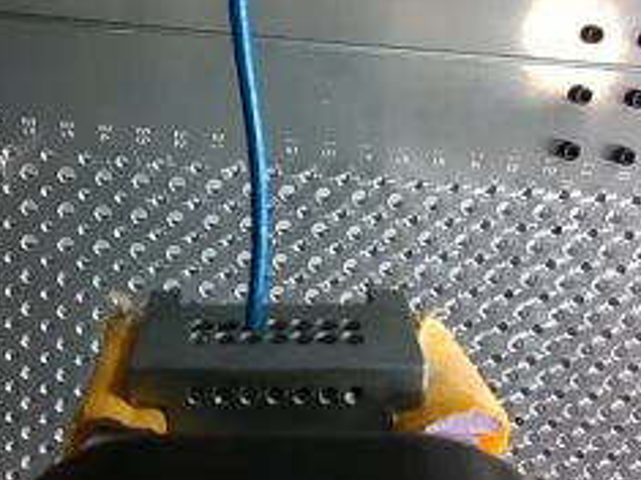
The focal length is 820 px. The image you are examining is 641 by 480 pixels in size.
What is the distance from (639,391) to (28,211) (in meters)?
0.368

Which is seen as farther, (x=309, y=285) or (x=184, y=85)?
(x=309, y=285)

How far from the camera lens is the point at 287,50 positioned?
0.423 meters

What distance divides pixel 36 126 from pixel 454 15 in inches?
8.83

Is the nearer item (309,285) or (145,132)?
(145,132)

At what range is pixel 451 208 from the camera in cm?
45.7

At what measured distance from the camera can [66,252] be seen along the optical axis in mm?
448

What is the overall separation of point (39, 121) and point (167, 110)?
0.223 ft

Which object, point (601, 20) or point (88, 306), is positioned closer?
point (601, 20)

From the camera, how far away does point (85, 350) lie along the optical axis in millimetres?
467

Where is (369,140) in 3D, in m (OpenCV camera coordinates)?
(0.026, -0.053, 0.441)

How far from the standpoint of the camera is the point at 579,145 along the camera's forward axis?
1.480ft

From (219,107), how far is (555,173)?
0.605 feet

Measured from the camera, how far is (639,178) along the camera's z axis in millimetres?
460

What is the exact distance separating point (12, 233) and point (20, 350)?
2.81 inches

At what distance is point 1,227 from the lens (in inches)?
17.34

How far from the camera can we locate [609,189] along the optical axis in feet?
1.510

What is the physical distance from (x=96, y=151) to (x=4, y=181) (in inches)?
2.10

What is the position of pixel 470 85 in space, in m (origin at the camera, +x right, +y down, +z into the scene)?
(0.078, -0.081, 0.436)

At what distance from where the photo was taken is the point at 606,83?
441 millimetres

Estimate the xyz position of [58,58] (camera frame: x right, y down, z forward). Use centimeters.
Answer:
(-13.5, -9.4, 41.5)
